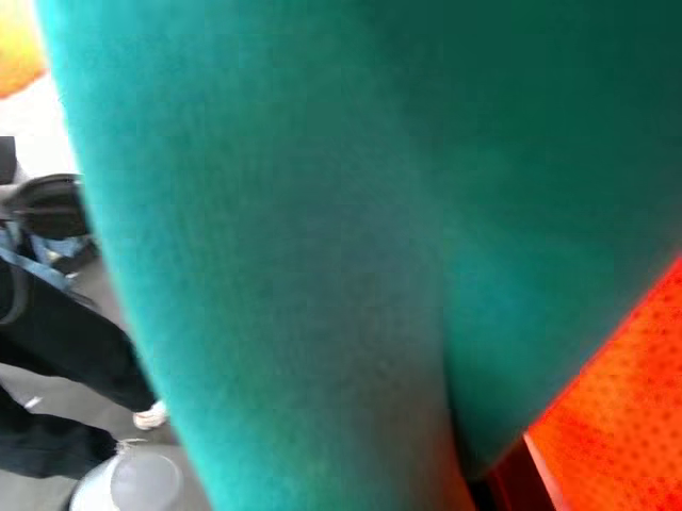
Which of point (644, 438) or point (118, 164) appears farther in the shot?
point (644, 438)

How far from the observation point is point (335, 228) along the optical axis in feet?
0.161

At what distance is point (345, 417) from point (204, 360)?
1.9cm

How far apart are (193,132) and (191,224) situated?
1.1 centimetres

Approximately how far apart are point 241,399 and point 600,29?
60 millimetres

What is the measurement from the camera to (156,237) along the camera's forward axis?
51mm

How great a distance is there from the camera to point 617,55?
0.048m

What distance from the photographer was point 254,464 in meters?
0.053

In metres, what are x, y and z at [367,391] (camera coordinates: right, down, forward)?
(0.004, 0.017, 0.053)

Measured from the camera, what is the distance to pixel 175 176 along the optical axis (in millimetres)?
50

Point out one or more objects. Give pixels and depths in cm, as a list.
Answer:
- teal strap (321, 257): 5.0 cm

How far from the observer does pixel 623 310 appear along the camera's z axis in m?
0.060

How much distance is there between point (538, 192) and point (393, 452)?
0.127 feet

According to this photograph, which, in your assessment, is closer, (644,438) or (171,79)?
(171,79)

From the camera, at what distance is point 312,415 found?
0.052m

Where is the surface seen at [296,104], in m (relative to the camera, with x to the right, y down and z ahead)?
(-0.005, -0.018, 0.051)

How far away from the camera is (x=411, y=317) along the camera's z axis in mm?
55
